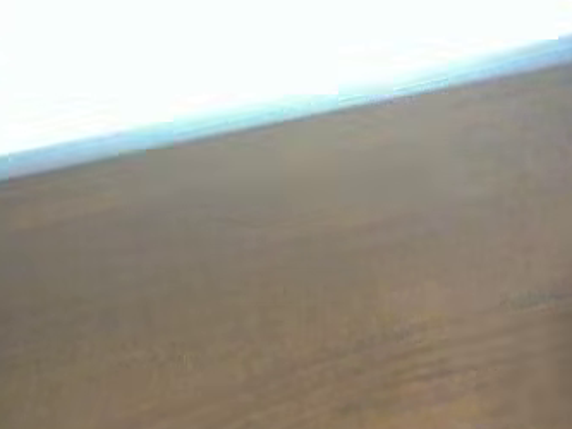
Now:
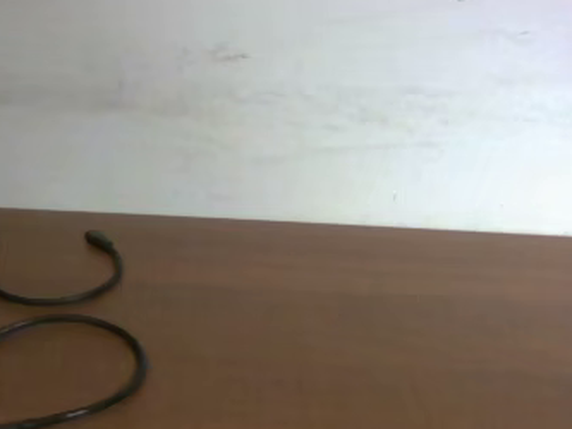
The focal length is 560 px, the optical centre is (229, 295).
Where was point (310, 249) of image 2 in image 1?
[101, 164]
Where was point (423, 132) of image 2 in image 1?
[174, 16]
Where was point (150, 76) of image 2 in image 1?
out of view
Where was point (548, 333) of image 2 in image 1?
[318, 189]
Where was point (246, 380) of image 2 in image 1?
[58, 320]
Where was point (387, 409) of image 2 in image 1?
[184, 307]
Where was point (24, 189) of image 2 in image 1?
out of view
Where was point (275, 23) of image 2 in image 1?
out of view
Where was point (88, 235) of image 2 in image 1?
out of view
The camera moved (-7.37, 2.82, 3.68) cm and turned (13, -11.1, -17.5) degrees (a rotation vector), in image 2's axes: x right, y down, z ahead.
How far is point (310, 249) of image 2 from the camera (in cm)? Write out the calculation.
Same point in image 1: (101, 164)
Lens distortion: small
Corrected for the turn = (101, 164) rotated by (-13, 11.1, 17.5) degrees = (237, 279)
Parallax in x = 237 - 310 = -73 px
Pixels from centre = 237 - 229 = 8 px
Depth = (focal length * move right - pixels from centre * move ahead) / parallax = (560 * (-7.37) - 8 * 3.68) / (-73) = (-4127.2 - 29.44) / (-73) = -4156.64 / (-73) = 56.9 cm
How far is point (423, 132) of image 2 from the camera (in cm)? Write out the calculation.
Same point in image 1: (174, 16)
Lens distortion: small
Corrected for the turn = (174, 16) rotated by (-13, 11.1, 17.5) degrees = (344, 170)
Parallax in x = 344 - 423 = -79 px
Pixels from centre = 344 - 229 = 115 px
Depth = (focal length * move right - pixels from centre * move ahead) / parallax = (560 * (-7.37) - 115 * 3.68) / (-79) = (-4127.2 - 423.2) / (-79) = -4550.4 / (-79) = 57.6 cm
